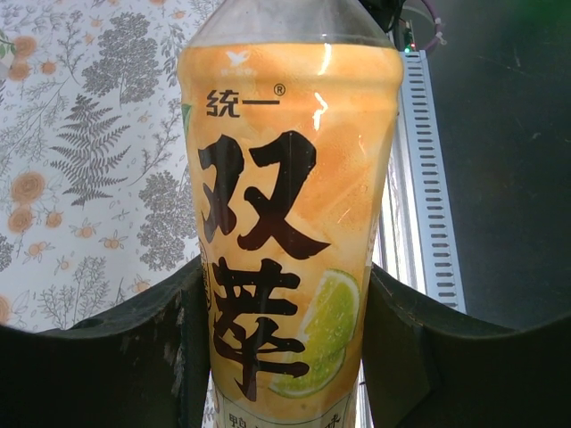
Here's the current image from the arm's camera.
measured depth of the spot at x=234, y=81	72 mm
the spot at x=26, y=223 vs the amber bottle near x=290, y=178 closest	The amber bottle near x=290, y=178
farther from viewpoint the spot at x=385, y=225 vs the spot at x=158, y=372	The spot at x=385, y=225
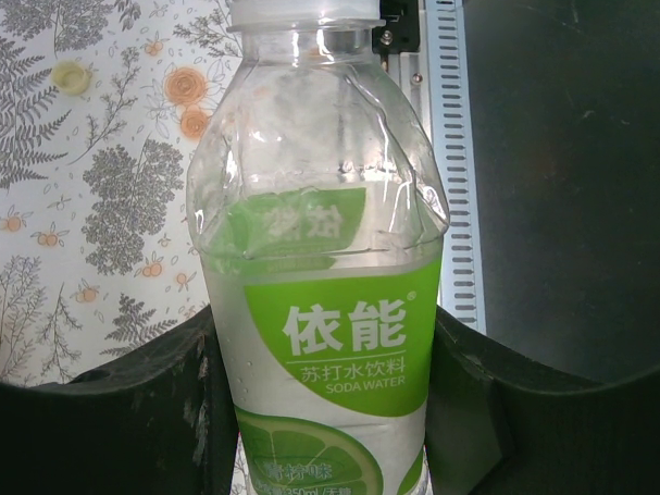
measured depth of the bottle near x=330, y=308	88 mm
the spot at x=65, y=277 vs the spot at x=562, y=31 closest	The spot at x=65, y=277
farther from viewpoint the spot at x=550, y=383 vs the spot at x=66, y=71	The spot at x=66, y=71
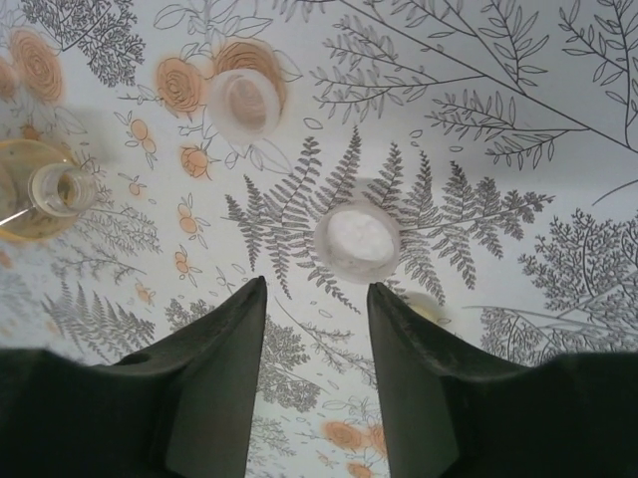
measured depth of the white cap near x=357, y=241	194 mm
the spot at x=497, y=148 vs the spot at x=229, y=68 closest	The spot at x=497, y=148
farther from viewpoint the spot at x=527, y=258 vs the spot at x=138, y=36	The spot at x=138, y=36
